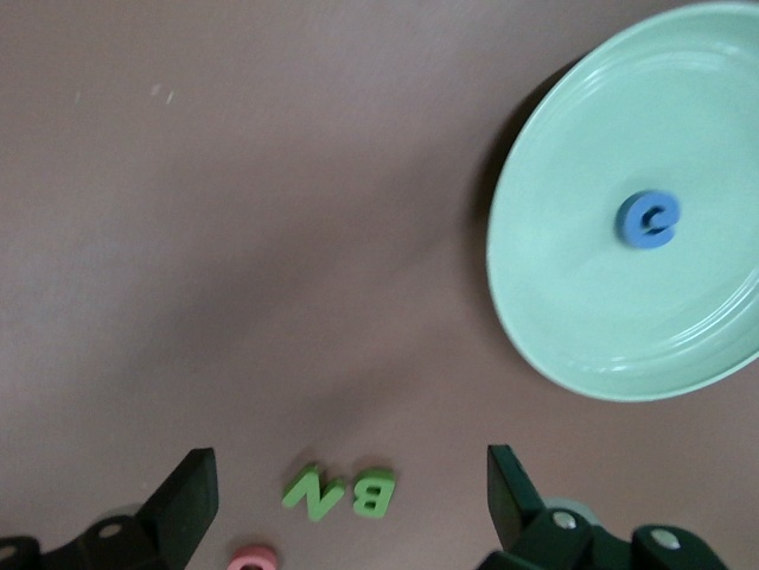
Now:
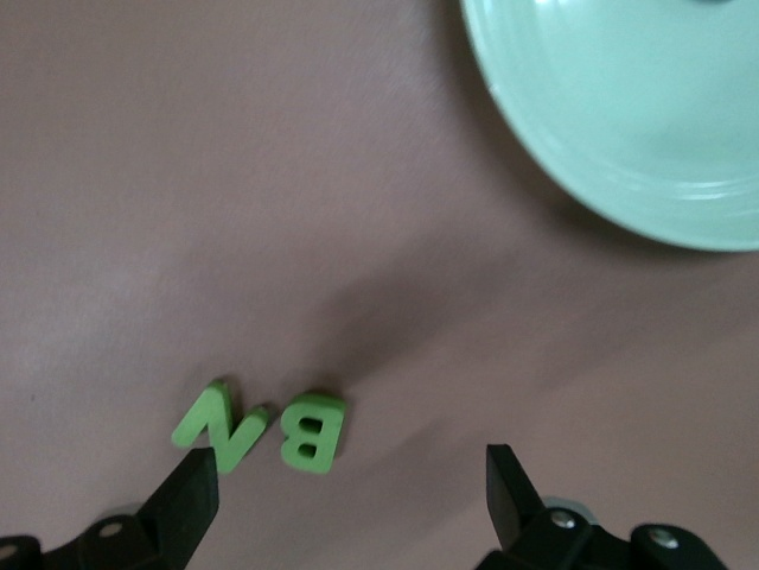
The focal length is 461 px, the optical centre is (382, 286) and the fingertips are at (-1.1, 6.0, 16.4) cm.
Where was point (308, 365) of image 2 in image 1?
[368, 452]
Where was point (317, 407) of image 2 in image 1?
[377, 480]
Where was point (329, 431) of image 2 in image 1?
[385, 493]
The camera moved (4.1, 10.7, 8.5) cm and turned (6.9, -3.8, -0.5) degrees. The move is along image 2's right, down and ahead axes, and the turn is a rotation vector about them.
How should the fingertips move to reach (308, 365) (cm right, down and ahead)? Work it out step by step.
Same point in image 1: (368, 452)
Lens distortion: small
Corrected for the turn = (368, 452) rotated by (-6.9, 3.8, 0.5) degrees = (397, 518)
Shift in y = 518 - 365 = 153 px
Pixels from centre = 518 - 286 = 232 px
Depth = (focal length * move down - pixels from centre * move ahead) / shift = (461 * 10.7 - 232 * 8.5) / 153 = (4932.7 - 1972) / 153 = 2960.7 / 153 = 19.4 cm
Right of the camera = (x - centre x) * depth / focal length = (308 - 382) * 19.4 / 461 = -3.1 cm
Down from the camera = (y - centre y) * depth / focal length = (365 - 286) * 19.4 / 461 = 3.3 cm
From the fingertips = (right, down, depth) - fingertips = (-3.1, 3.3, 19.4) - (-1.1, 6.0, 16.4) = (-2.0, -2.7, 3.0) cm
Between the fingers? no
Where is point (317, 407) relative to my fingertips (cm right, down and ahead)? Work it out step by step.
Same point in image 1: (377, 480)
Lens distortion: small
Corrected for the turn = (377, 480) rotated by (-6.9, 3.8, 0.5) degrees = (406, 550)
Shift in y = 550 - 407 = 143 px
Pixels from centre = 550 - 286 = 264 px
Depth = (focal length * move down - pixels from centre * move ahead) / shift = (461 * 10.7 - 264 * 8.5) / 143 = (4932.7 - 2244) / 143 = 2688.7 / 143 = 18.8 cm
Right of the camera = (x - centre x) * depth / focal length = (317 - 382) * 18.8 / 461 = -2.7 cm
Down from the camera = (y - centre y) * depth / focal length = (407 - 286) * 18.8 / 461 = 4.9 cm
From the fingertips = (right, down, depth) - fingertips = (-2.7, 4.9, 18.8) - (-1.1, 6.0, 16.4) = (-1.6, -1.1, 2.4) cm
Between the fingers? no
